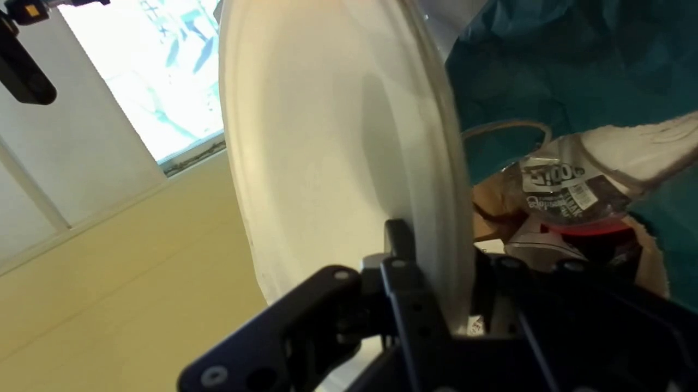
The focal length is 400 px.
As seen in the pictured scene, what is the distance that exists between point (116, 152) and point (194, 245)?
270mm

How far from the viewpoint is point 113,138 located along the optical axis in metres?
0.874

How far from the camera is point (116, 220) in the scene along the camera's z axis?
0.893 metres

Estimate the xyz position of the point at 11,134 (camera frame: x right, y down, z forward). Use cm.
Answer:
(-66.7, -12.6, 78.4)

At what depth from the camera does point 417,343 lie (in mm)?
85

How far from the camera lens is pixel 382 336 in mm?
127

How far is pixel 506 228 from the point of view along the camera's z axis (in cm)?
40.5

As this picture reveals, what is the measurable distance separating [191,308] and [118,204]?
296 mm

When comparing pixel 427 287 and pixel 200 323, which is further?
pixel 200 323

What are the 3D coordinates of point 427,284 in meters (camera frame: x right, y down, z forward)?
(0.022, 0.025, 0.118)

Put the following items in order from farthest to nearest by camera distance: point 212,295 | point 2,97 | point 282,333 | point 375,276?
point 212,295, point 2,97, point 375,276, point 282,333

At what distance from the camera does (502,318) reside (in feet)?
0.315

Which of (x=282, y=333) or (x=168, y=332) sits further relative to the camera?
(x=168, y=332)

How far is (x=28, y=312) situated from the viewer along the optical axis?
2.669 feet

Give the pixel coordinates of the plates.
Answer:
[328, 136]

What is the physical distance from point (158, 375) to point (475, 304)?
1.013 m

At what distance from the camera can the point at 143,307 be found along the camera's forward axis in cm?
91.6
